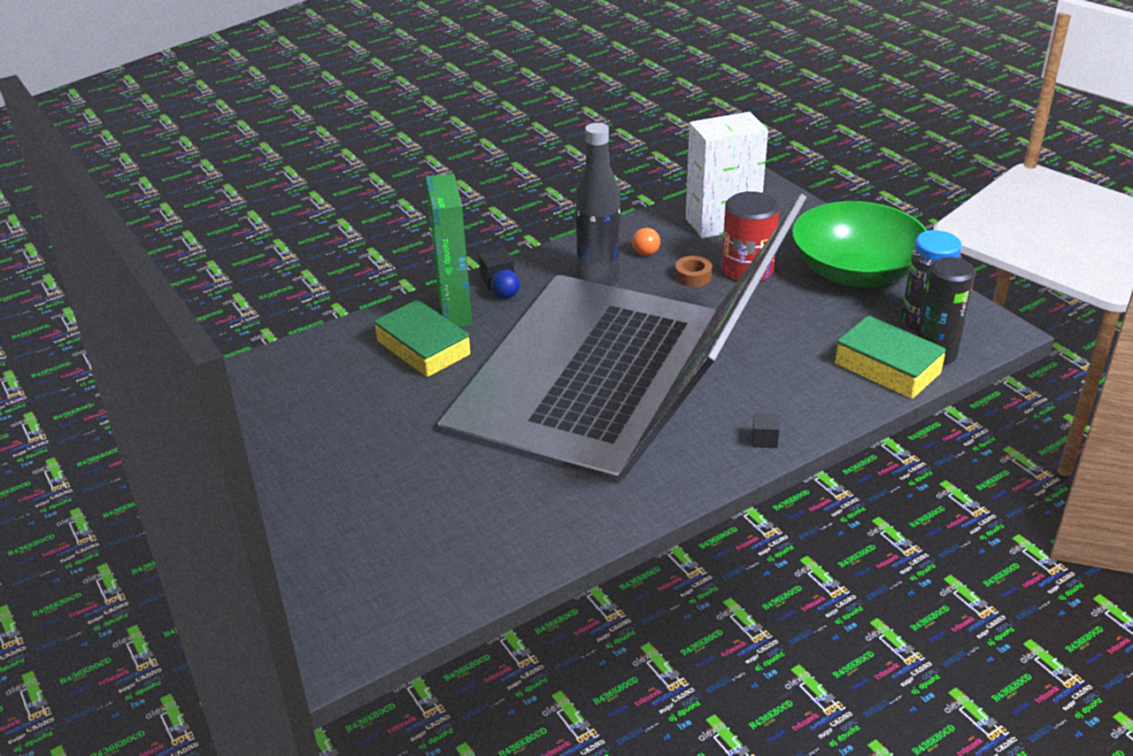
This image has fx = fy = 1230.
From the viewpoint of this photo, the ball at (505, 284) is 1.69 metres away.
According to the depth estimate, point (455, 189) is 1.58 metres from the camera.
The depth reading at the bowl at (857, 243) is 1.79 metres.
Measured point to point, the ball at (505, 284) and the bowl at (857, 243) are 0.52 metres apart.
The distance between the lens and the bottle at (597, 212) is 1.65 metres.
